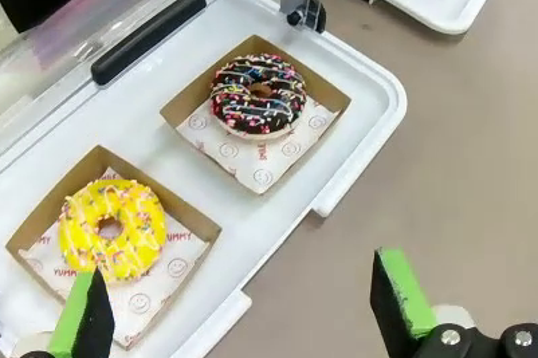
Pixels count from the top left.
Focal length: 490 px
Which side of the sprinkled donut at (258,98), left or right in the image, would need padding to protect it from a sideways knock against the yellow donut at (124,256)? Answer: Left
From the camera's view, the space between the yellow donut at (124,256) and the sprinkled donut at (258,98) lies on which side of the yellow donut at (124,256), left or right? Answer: Right
